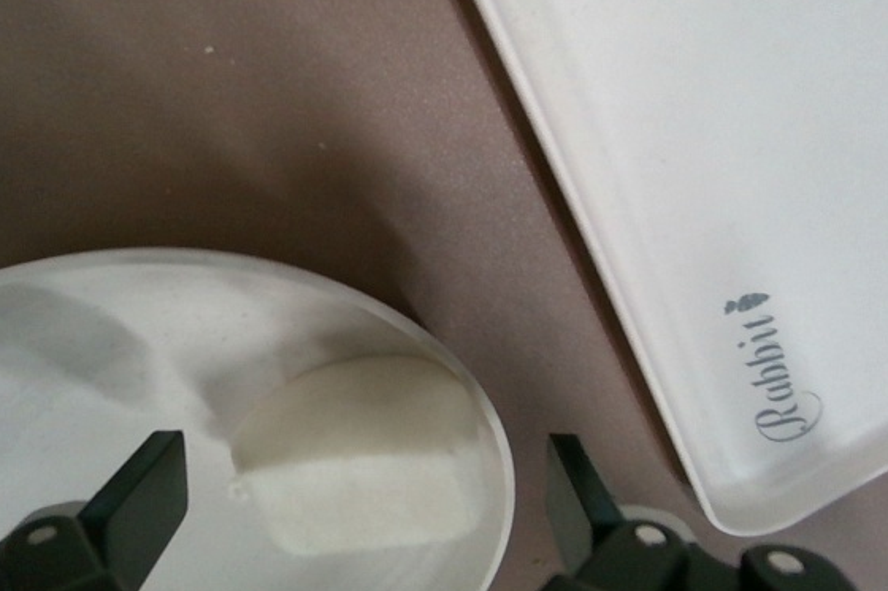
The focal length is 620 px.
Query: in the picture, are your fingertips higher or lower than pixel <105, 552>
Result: Higher
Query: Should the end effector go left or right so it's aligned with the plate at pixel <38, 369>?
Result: Left
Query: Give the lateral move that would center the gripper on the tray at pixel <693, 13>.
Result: 0.083 meters to the right
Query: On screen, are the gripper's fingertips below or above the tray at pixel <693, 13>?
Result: Below
